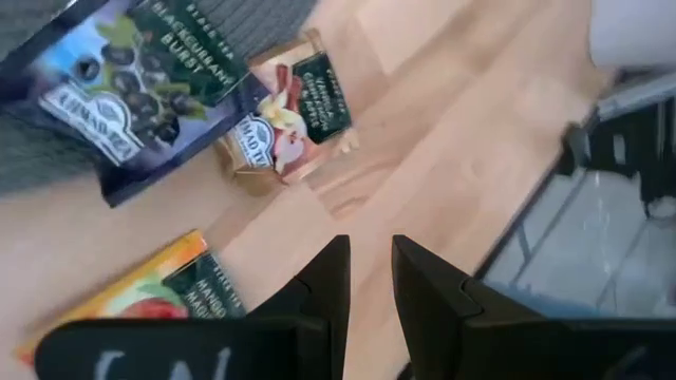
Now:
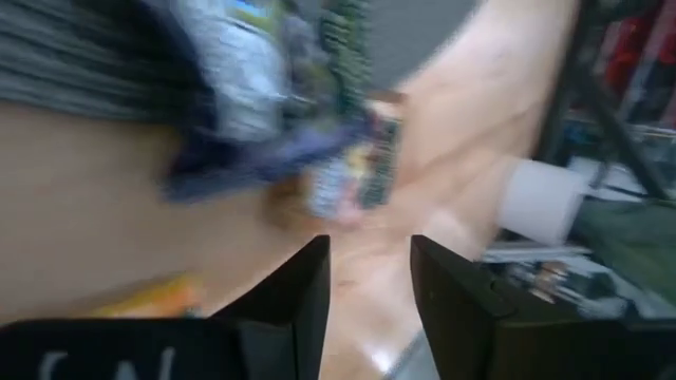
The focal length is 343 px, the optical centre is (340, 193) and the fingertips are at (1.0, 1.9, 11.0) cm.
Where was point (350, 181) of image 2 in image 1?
[277, 131]
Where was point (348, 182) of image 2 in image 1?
[275, 133]
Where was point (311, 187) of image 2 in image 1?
[238, 150]
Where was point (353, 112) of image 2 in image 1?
[222, 89]
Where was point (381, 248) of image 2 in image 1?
[388, 160]
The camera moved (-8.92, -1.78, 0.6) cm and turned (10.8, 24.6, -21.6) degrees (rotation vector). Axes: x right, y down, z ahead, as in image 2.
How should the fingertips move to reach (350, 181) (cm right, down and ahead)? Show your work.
Match in image 1: (277, 131)
Lens distortion: small
Corrected for the turn = (277, 131) rotated by (-10.8, -24.6, 21.6) degrees = (129, 138)
Shift in x = 129 - 350 = -221 px
Pixels from centre = 129 - 340 = -211 px
Depth = (focal length * move right - pixels from centre * move ahead) / shift = (343 * (-8.92) - (-211) * 0.6) / (-221) = (-3059.56 - (-126.6)) / (-221) = -2932.96 / (-221) = 13.3 cm
Right of the camera = (x - centre x) * depth / focal length = (350 - 340) * 13.3 / 343 = 0.4 cm
Down from the camera = (y - centre y) * depth / focal length = (181 - 193) * 13.3 / 343 = -0.5 cm
Offset = (right, down, depth) - fingertips = (0.4, -0.5, 13.3) - (1.0, 1.9, 11.0) = (-0.6, -2.4, 2.3) cm
Would the fingertips close on that exact spot? no
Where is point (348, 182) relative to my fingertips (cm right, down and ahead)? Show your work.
Match in image 1: (275, 133)
Lens distortion: small
Corrected for the turn = (275, 133) rotated by (-10.8, -24.6, 21.6) degrees = (126, 139)
Shift in x = 126 - 348 = -222 px
Pixels from centre = 126 - 340 = -214 px
Depth = (focal length * move right - pixels from centre * move ahead) / shift = (343 * (-8.92) - (-214) * 0.6) / (-222) = (-3059.56 - (-128.4)) / (-222) = -2931.16 / (-222) = 13.2 cm
Right of the camera = (x - centre x) * depth / focal length = (348 - 340) * 13.2 / 343 = 0.3 cm
Down from the camera = (y - centre y) * depth / focal length = (182 - 193) * 13.2 / 343 = -0.4 cm
Offset = (right, down, depth) - fingertips = (0.3, -0.4, 13.2) - (1.0, 1.9, 11.0) = (-0.7, -2.3, 2.2) cm
Would the fingertips close on that exact spot? no
